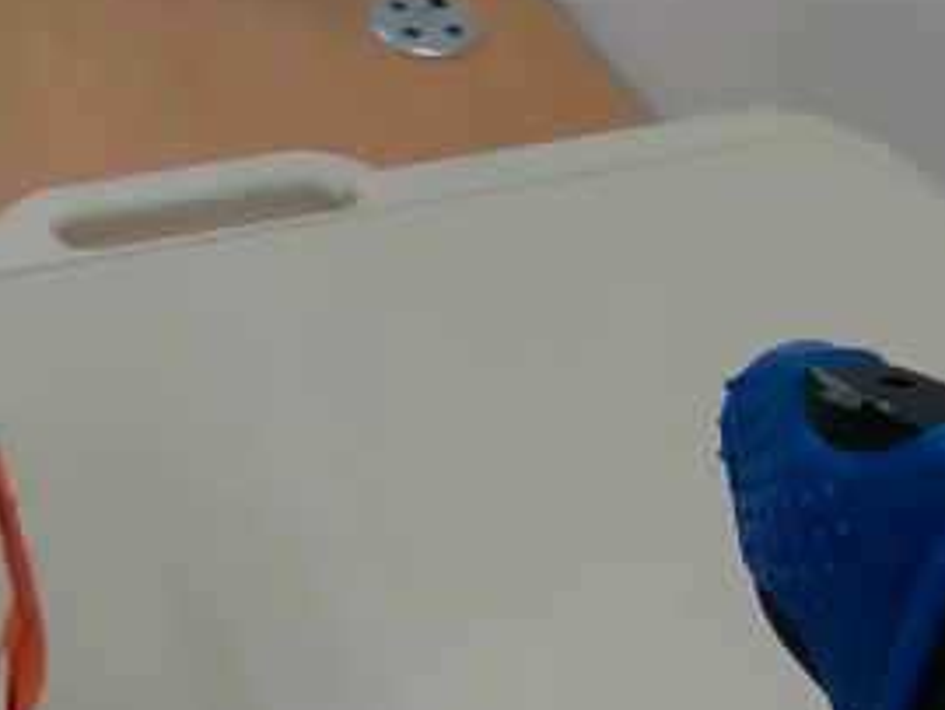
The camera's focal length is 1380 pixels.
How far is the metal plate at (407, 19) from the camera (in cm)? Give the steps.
True size ≈ 6.9 cm
Edge pixels: (373, 14), (477, 33)
Size in pixels = sqrt((477 - 373)^2 + (33 - 14)^2) = 106 px
Distance = focal length * true size / size in pixels = 1380 * 6.9 / 106 = 89.8 cm
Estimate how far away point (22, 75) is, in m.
0.81
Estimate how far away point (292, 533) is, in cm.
37.5
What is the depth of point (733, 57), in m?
0.79
